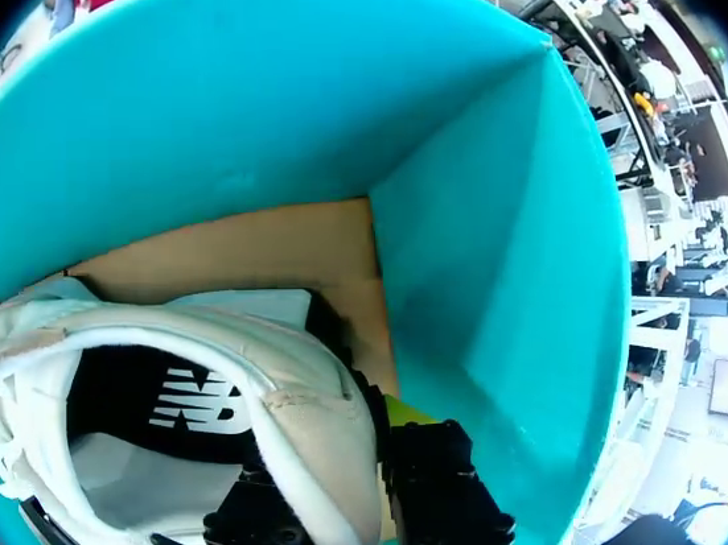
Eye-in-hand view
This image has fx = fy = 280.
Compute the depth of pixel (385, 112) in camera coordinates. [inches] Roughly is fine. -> 3 inches or so.
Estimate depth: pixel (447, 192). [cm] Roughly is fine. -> It's roughly 9 centimetres from the lens.
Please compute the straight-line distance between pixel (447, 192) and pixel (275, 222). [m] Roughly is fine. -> Just about 0.10 metres.
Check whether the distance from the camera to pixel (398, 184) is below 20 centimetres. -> yes
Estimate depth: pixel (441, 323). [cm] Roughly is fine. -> Pixel (441, 323) sits about 11 centimetres away.
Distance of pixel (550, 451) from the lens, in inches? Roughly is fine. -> Close to 2 inches.
